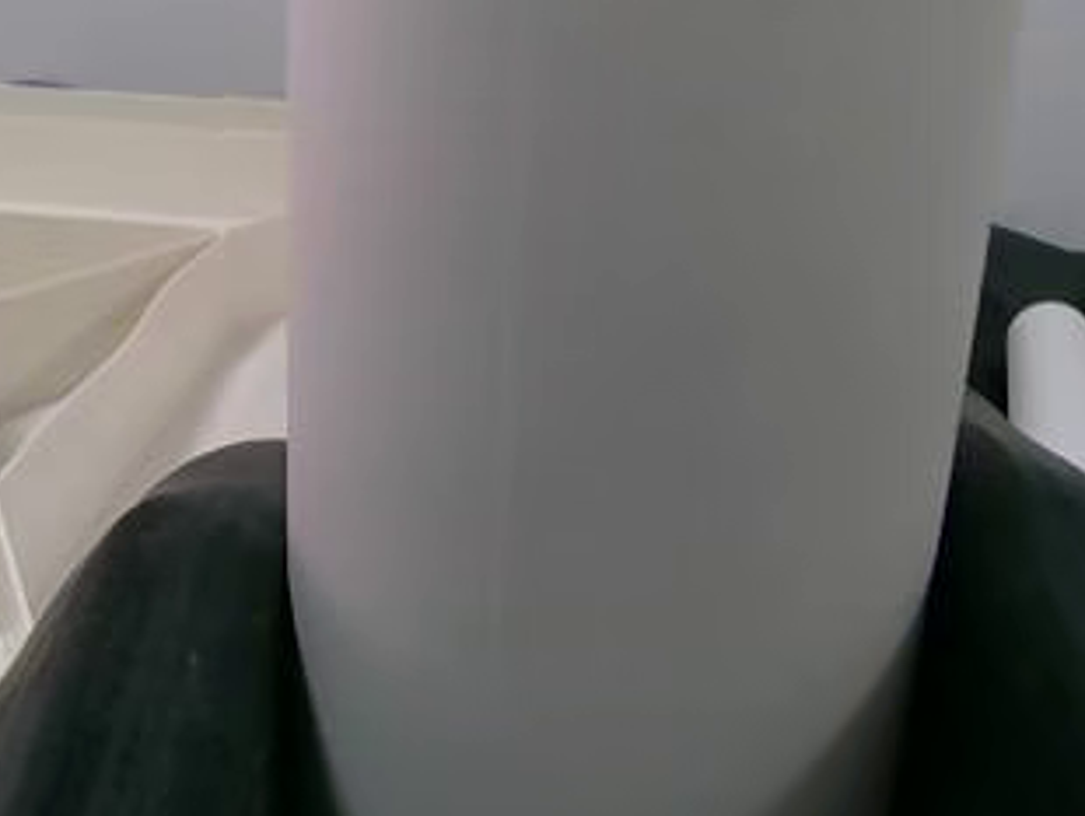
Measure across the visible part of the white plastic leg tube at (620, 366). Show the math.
Real size ≈ 3.1 cm
Endpoints: (294, 366), (959, 368)
Size in pixels = √((959 − 294)² + (368 − 366)²) = 665 px
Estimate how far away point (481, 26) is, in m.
0.058
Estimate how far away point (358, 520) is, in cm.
6.5
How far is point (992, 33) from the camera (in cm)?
6.2
